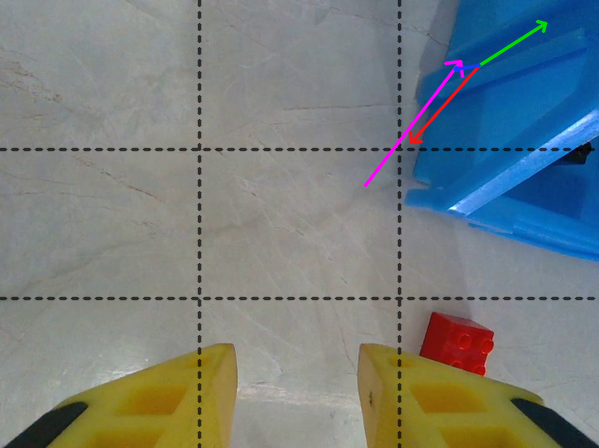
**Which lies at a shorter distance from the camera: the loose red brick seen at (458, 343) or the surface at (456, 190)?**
The surface at (456, 190).

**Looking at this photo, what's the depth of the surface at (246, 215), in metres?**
0.193 m.

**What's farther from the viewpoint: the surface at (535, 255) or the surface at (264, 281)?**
The surface at (535, 255).

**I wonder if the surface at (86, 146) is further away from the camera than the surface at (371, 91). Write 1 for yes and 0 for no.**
0

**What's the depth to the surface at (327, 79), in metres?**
0.195 m.

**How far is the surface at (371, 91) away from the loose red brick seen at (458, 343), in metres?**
0.150 m.

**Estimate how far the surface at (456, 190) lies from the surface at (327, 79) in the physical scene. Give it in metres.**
0.091 m.

